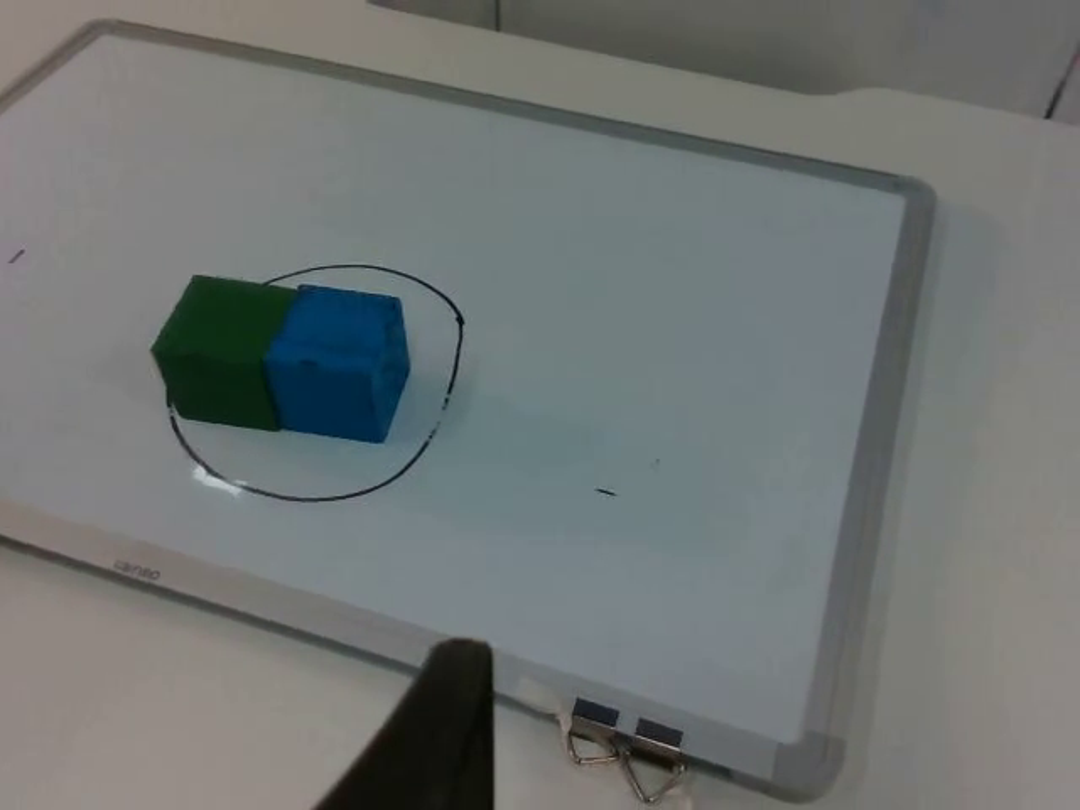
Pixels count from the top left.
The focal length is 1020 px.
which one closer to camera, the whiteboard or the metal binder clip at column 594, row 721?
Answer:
the metal binder clip
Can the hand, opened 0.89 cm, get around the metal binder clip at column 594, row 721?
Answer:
no
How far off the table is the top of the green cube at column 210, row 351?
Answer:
approximately 5.6 cm
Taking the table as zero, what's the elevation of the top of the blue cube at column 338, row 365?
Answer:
approximately 5.8 cm
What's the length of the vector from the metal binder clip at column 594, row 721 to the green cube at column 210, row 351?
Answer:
approximately 23.1 cm
